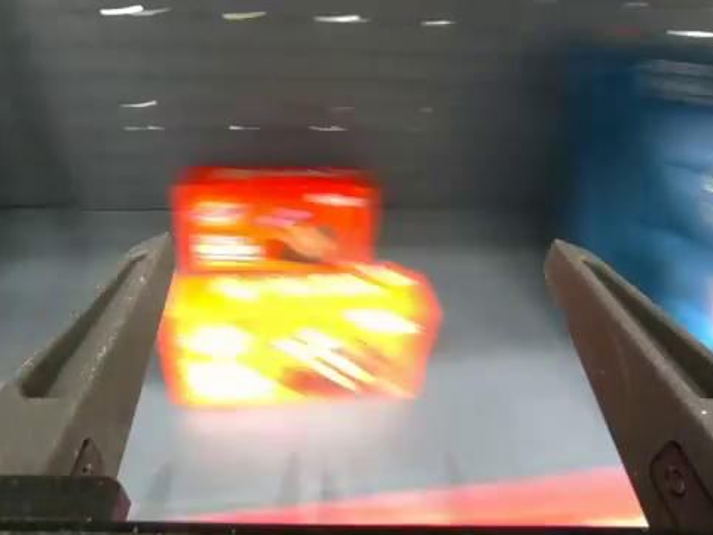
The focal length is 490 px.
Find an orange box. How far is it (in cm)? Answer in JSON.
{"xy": [282, 217], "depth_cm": 51.8}
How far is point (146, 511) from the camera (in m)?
0.303
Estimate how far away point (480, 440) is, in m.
0.378
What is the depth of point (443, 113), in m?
0.523
